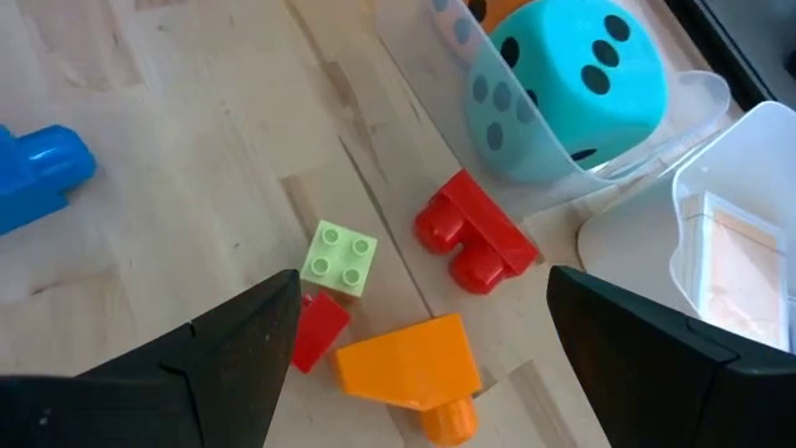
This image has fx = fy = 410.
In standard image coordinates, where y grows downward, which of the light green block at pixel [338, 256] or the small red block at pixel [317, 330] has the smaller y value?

The light green block.

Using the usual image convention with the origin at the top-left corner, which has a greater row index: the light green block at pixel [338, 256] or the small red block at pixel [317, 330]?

The small red block.

